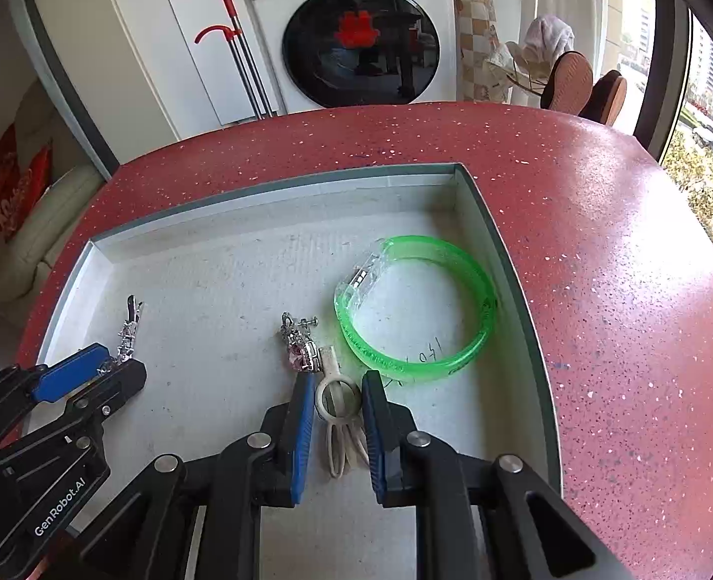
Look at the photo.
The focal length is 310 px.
Prompt: How far away does pixel column 393, row 555 sit from the point where this was shot? Answer in a sentence.
Response: The camera sees pixel column 393, row 555 at a depth of 8.8 cm.

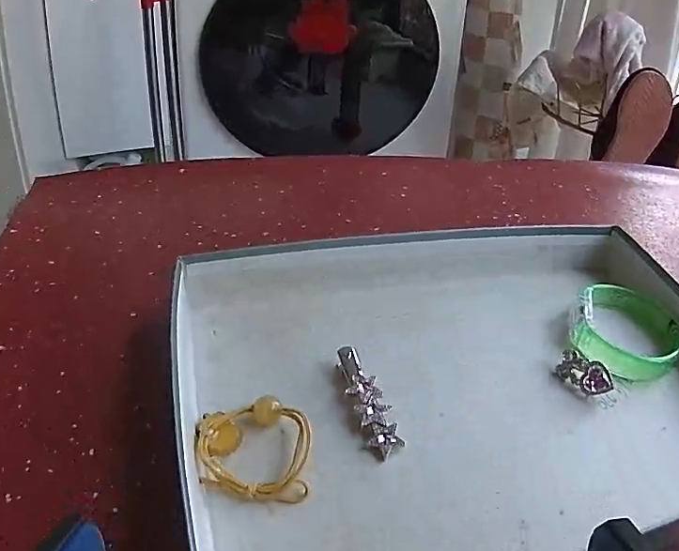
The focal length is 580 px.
Prompt: How far away does pixel column 619, row 537 sit from the point where this was shot? Answer in a sentence.
Response: The camera sees pixel column 619, row 537 at a depth of 8.7 cm.

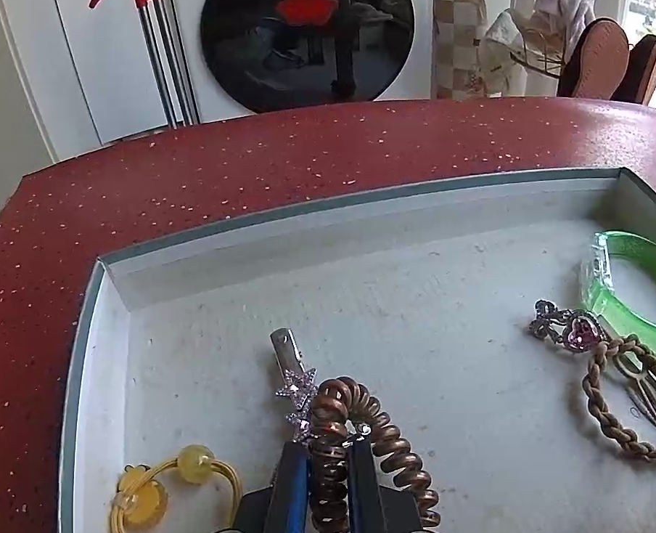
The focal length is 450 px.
Prompt: How far away does pixel column 361, row 202 sit from the point where this was shot? Answer in a sentence.
Response: The camera sees pixel column 361, row 202 at a depth of 20.3 cm.

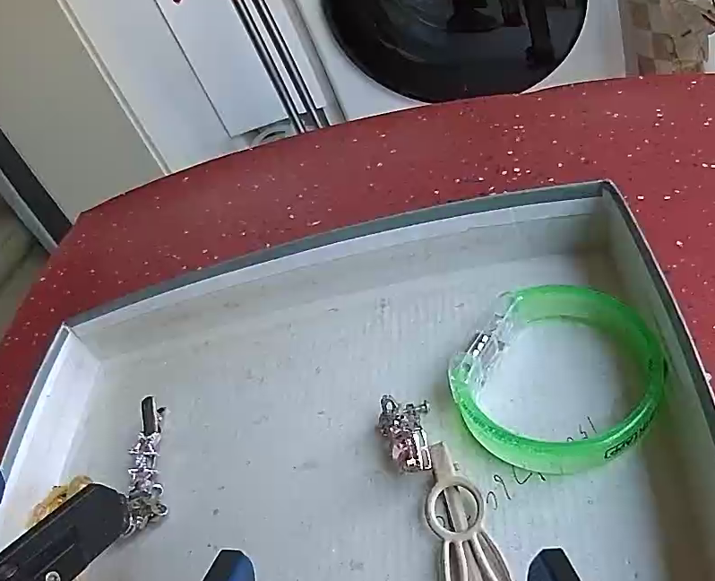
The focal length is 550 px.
Prompt: How far away does pixel column 182, row 320 sit from the point where this was shot? Answer in a sentence.
Response: The camera sees pixel column 182, row 320 at a depth of 27.6 cm.

